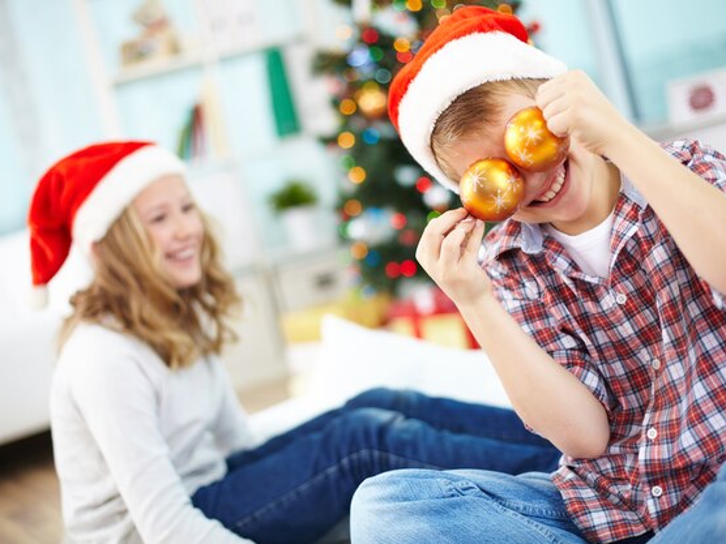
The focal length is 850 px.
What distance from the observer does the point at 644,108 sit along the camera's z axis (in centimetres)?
353

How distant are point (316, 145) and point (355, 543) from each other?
3.36 meters

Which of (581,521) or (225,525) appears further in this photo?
(225,525)

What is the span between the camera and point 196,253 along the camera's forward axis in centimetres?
184

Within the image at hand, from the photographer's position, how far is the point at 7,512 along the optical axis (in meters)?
2.68

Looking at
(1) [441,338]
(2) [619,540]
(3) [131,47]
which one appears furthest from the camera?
(3) [131,47]

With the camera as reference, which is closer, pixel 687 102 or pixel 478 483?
pixel 478 483

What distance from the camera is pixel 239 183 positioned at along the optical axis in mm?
4223

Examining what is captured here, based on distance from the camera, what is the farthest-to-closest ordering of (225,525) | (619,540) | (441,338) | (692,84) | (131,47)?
1. (131,47)
2. (441,338)
3. (692,84)
4. (225,525)
5. (619,540)

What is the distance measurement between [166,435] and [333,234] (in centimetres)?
286

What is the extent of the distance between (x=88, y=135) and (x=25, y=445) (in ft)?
5.96

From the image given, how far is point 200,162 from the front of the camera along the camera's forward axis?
4.24m

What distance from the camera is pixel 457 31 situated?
3.93 ft

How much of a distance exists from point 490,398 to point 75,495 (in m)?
0.94

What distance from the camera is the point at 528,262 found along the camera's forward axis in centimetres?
123

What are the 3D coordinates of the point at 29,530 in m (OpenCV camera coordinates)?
(-0.94, 0.73, 2.41)

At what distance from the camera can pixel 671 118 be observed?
2783mm

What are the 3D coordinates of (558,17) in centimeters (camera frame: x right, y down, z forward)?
(85, -110, 370)

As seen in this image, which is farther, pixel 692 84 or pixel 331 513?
pixel 692 84

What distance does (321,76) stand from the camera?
11.3 ft

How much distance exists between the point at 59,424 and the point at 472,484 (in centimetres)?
87

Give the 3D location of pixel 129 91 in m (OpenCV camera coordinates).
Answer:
(-1.22, -0.94, 4.48)

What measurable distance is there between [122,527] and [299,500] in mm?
343
